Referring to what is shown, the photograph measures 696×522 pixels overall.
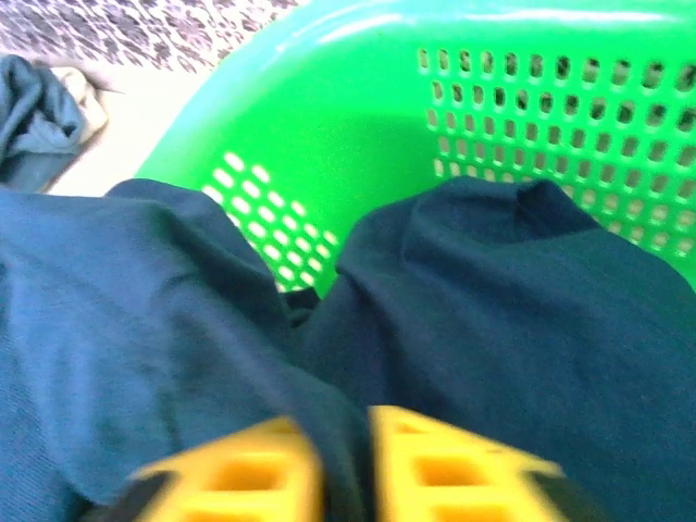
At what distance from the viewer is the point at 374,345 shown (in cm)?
14.6

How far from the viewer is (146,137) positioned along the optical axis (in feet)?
1.061

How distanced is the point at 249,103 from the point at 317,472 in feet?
0.407

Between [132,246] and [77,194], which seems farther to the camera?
[77,194]

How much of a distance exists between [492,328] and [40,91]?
0.370 metres

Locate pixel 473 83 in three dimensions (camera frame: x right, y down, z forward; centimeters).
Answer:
(4.1, -6.0, 14.0)

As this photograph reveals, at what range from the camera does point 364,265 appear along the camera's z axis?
0.158 m

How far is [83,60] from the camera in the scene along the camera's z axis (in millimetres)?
341

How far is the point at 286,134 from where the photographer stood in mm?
160

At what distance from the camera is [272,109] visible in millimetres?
153

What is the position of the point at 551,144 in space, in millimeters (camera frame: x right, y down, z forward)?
(70, -42, 147)

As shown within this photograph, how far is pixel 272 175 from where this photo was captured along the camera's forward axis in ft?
0.545

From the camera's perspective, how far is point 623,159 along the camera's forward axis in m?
0.137

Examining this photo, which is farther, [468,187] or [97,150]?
[97,150]

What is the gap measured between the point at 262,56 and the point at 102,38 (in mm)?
218

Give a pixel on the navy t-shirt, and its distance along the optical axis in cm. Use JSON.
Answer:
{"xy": [521, 303], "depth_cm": 14.0}

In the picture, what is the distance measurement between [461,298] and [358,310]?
36mm
